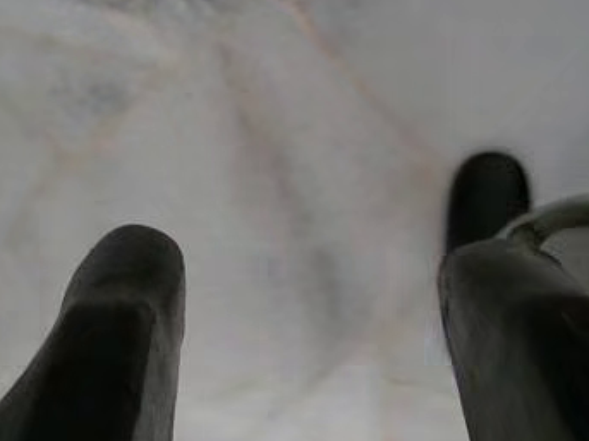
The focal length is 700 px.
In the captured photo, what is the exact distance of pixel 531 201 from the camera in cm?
61.2

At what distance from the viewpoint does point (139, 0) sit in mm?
628

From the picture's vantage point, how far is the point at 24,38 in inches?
25.30

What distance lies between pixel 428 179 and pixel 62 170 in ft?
1.11

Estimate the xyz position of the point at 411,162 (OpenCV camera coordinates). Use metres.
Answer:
(0.102, -0.052, 0.619)

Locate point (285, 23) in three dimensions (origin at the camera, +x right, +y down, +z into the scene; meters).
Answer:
(-0.008, -0.175, 0.617)

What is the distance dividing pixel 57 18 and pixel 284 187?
26.3 centimetres

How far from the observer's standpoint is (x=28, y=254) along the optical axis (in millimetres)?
665

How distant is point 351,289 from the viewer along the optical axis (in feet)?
2.08

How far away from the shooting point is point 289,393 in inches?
25.60

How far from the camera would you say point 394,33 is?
61.0 cm

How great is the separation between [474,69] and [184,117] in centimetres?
25.9

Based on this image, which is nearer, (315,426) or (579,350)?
(579,350)

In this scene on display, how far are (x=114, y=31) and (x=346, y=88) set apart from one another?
219mm

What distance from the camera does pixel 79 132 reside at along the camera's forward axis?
2.121ft

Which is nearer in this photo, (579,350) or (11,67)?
(579,350)

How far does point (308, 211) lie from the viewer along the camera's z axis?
63.2cm

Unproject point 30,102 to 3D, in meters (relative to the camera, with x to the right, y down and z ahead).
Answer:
(-0.250, -0.112, 0.649)

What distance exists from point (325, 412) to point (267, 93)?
299 mm

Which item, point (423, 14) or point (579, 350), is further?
point (423, 14)
